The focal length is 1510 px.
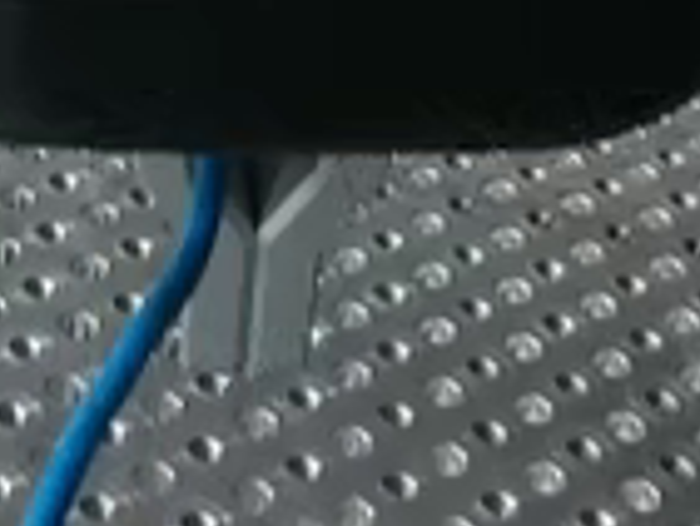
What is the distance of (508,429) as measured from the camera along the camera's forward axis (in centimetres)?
32.9

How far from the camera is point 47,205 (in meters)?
0.35

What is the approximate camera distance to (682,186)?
1.375 ft

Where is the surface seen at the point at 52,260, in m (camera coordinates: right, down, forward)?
(-0.066, 0.000, 0.332)

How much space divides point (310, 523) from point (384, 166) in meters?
0.13

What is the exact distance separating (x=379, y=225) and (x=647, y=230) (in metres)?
0.07

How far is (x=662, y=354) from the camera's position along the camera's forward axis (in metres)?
0.36

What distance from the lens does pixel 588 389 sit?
0.34m

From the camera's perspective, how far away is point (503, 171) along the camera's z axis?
404 mm

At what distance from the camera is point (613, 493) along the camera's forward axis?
0.32 m

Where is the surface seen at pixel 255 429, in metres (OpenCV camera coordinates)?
(-0.019, 0.035, 0.314)

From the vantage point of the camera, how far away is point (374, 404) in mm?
323

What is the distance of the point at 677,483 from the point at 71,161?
0.16 meters

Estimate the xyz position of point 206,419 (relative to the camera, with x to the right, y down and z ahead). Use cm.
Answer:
(-2.9, 3.2, 30.7)

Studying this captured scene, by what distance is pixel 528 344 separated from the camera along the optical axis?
355mm
